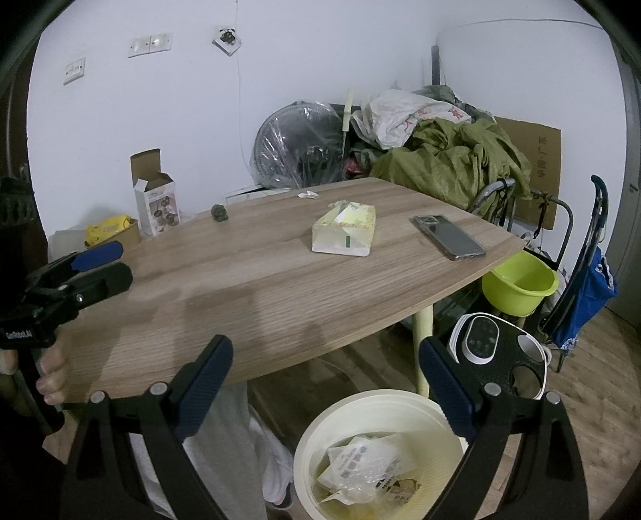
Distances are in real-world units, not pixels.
Kindly provide the distance between the spot at (506, 238) and the spot at (217, 316). Tell me briefly.
22.3 inches
The spot at (394, 113) and the spot at (361, 283): which is further from the camera? Tell me briefly.
The spot at (394, 113) is farther.
Distance from camera: which is greater, the spot at (506, 238) or the spot at (217, 316)? Tell me briefly.
That would be the spot at (506, 238).
Give me the depth of the spot at (221, 79). Tell me briefly.
Somewhere near 27.6 inches.
